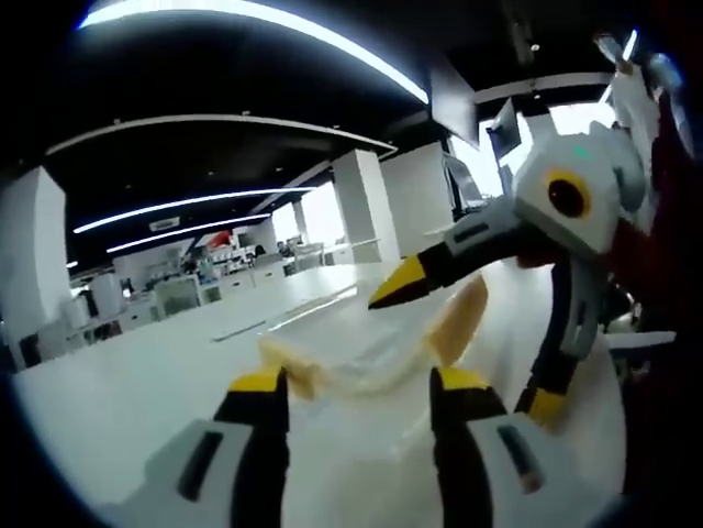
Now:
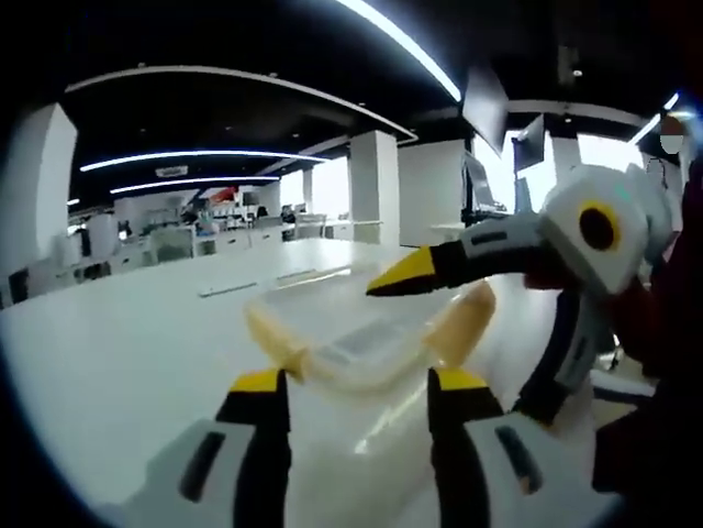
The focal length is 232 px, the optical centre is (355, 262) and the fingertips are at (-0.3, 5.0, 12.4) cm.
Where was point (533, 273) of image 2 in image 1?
[522, 253]
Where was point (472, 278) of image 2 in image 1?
[465, 273]
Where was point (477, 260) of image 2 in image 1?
[463, 255]
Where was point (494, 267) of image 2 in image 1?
[483, 258]
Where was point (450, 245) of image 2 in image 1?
[436, 248]
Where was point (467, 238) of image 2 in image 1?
[450, 237]
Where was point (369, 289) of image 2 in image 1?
[370, 304]
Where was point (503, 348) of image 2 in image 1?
[514, 327]
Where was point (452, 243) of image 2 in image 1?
[437, 246]
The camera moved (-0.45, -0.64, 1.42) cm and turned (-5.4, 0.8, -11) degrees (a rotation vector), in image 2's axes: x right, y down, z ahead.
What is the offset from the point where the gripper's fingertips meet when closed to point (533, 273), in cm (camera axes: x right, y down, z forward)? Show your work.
Match in image 1: (522, 253)
Lens distortion: too large to triangulate
Depth ≈ 13.0 cm
Right of the camera ≈ 12.8 cm
Down from the camera ≈ 0.8 cm
From the fingertips = (right, down, depth) - fingertips = (12.8, 0.8, 13.0) - (-0.3, 5.0, 12.4) = (13.1, -4.2, 0.6) cm
Between the fingers? no
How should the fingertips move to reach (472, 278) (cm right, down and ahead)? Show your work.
Match in image 1: (465, 273)
Lens distortion: too large to triangulate
Depth ≈ 13.9 cm
Right of the camera ≈ 7.8 cm
Down from the camera ≈ 1.1 cm
From the fingertips = (right, down, depth) - fingertips = (7.8, 1.1, 13.9) - (-0.3, 5.0, 12.4) = (8.1, -3.9, 1.5) cm
Between the fingers? no
